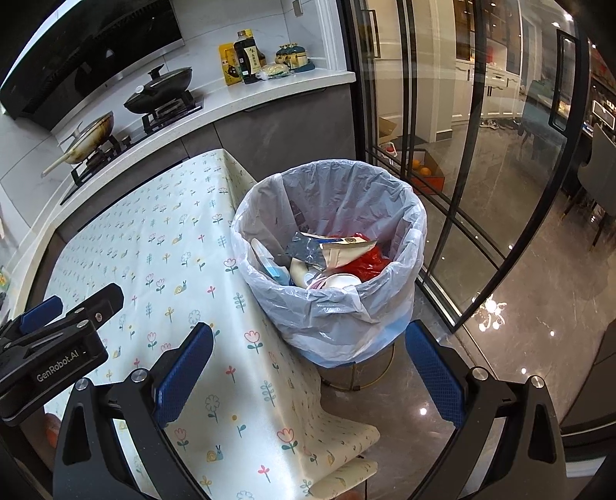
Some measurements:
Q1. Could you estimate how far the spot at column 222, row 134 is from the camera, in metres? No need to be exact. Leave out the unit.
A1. 0.68

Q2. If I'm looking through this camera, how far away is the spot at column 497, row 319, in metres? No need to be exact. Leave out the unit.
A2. 0.82

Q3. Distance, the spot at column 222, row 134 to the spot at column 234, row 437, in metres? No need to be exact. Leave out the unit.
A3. 0.80

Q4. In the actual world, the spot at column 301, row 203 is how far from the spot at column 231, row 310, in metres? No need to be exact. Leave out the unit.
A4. 0.25

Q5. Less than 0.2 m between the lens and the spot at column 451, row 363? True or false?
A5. true

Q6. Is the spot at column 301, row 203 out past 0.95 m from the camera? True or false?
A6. false

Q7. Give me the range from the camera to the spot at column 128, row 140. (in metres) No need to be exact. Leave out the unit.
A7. 0.62

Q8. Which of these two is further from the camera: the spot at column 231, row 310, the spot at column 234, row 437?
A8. spot at column 231, row 310

